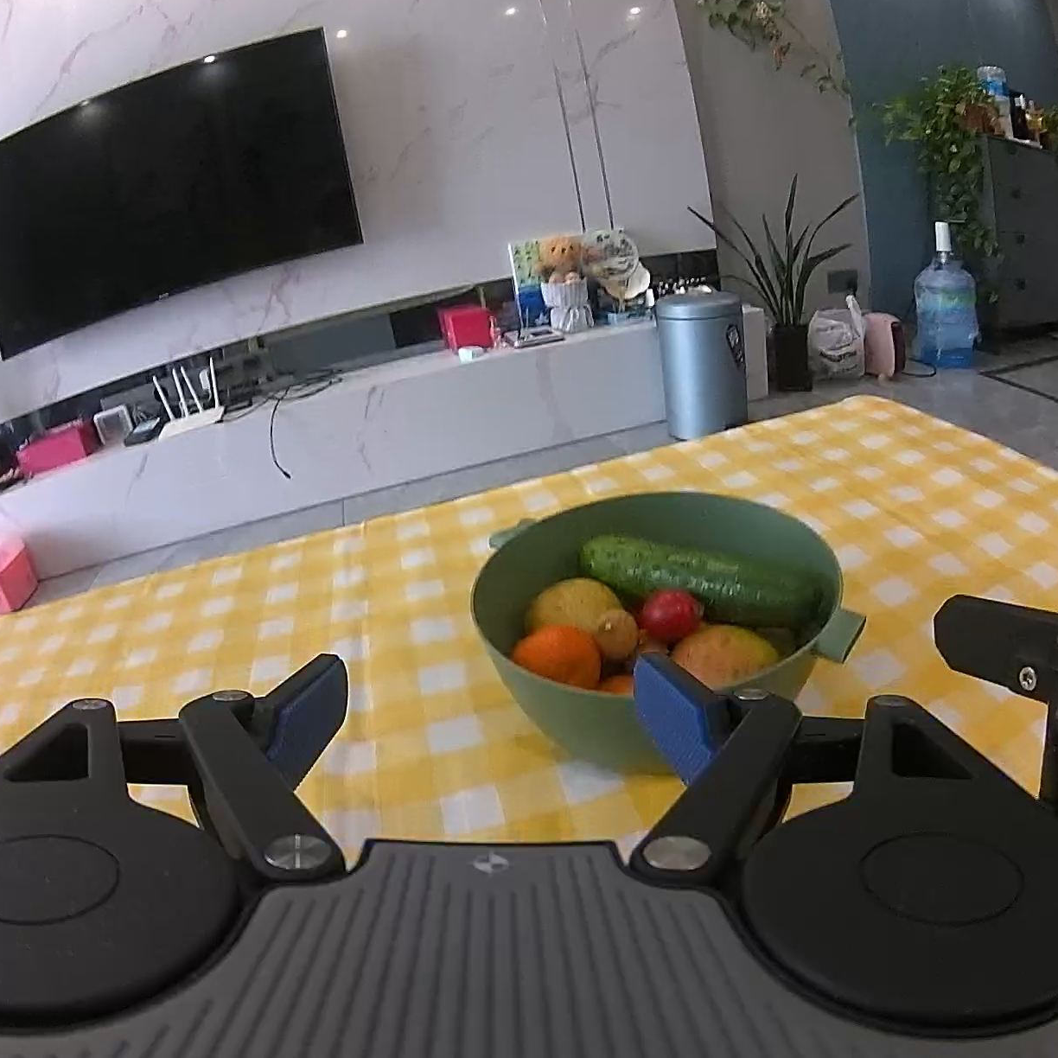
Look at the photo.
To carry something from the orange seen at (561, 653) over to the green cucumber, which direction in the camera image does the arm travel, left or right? right
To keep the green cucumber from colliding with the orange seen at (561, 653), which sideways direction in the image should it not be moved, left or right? left
